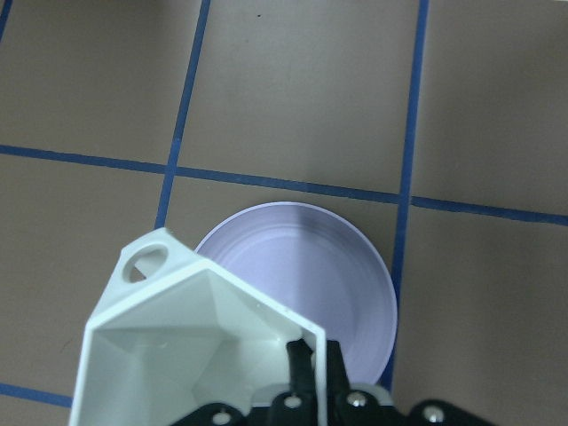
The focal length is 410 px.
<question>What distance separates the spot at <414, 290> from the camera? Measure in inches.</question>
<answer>roughly 15.1 inches</answer>
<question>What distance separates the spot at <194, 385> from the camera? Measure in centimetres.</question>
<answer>roughly 20.7 centimetres</answer>
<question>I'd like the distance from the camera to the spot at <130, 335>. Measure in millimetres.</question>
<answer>roughly 177 millimetres</answer>
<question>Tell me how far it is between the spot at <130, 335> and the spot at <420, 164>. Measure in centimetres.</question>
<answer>roughly 31.6 centimetres</answer>
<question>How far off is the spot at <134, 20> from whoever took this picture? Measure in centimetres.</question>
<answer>roughly 45.5 centimetres</answer>
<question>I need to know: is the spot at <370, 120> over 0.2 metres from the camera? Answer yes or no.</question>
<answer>yes</answer>
